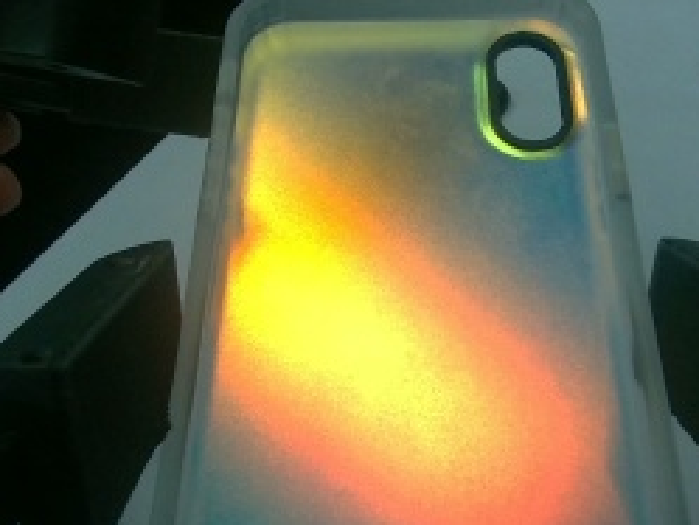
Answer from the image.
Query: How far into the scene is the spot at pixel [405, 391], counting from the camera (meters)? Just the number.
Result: 0.083
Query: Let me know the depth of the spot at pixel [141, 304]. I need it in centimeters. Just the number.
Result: 8.3
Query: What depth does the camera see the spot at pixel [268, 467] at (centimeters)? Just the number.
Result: 8.1
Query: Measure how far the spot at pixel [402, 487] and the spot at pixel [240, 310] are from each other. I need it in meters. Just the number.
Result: 0.034
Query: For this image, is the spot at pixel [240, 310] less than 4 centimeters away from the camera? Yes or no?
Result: no
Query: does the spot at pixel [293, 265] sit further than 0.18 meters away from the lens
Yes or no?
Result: no
